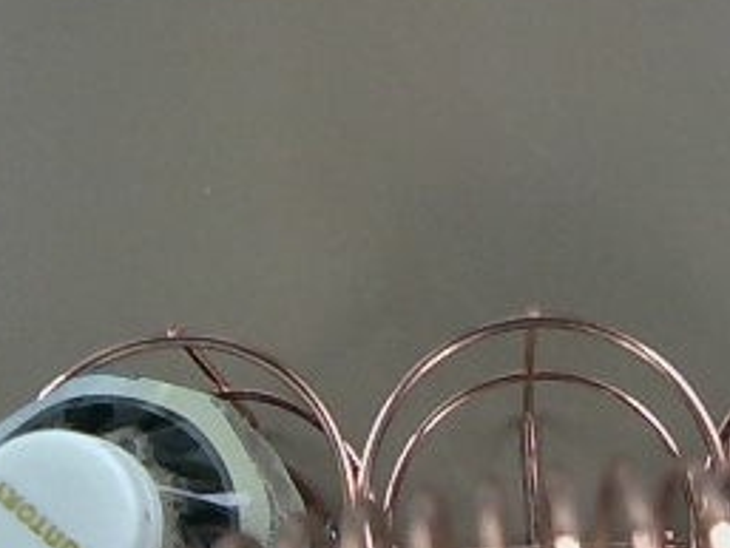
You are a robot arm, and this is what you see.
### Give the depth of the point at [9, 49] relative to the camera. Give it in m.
0.488 metres

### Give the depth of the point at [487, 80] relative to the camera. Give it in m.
0.467 metres

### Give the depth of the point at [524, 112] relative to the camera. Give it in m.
0.461 metres

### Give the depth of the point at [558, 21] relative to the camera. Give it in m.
0.471 metres

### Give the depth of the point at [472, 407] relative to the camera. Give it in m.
0.434 metres

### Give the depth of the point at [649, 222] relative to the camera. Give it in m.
0.444 metres

